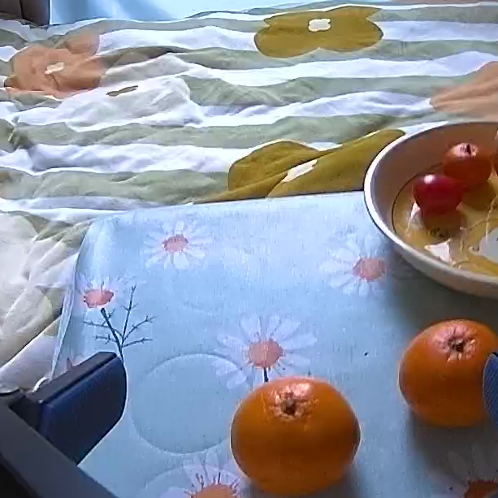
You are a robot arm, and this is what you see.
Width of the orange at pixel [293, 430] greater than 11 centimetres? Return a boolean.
false
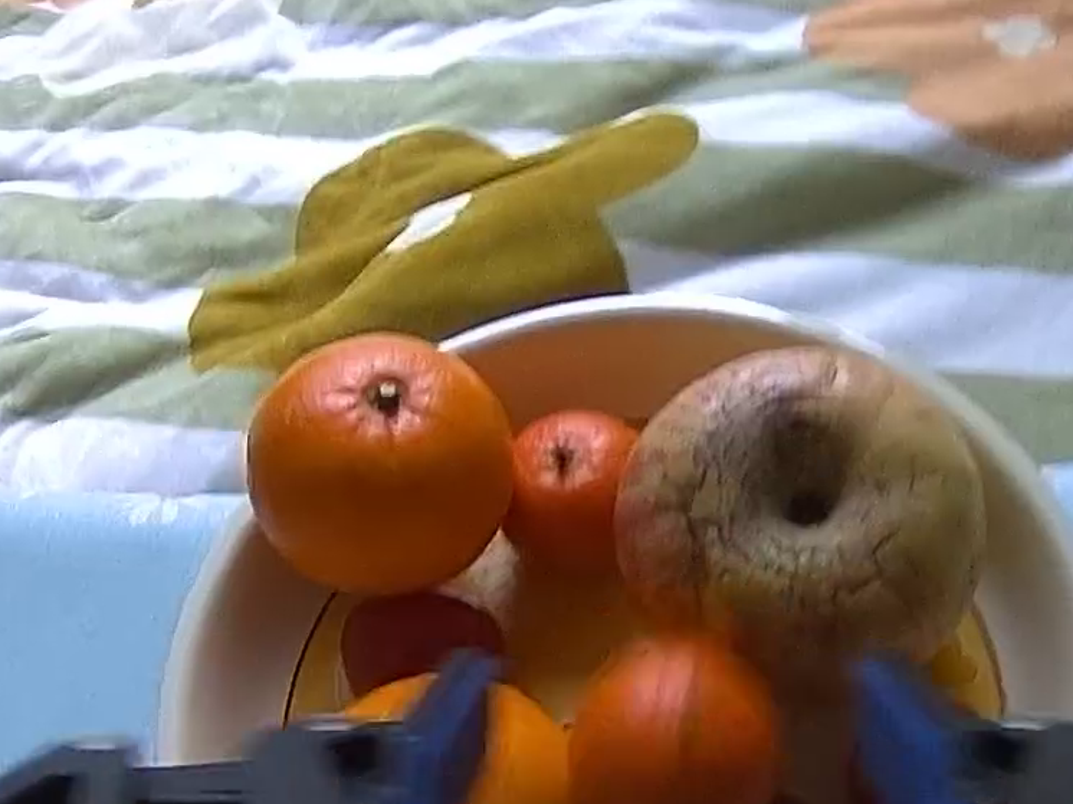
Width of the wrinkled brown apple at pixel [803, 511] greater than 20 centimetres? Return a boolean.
false
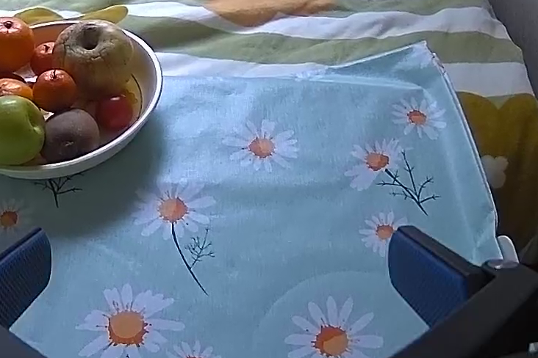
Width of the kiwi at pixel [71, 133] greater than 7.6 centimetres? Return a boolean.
false
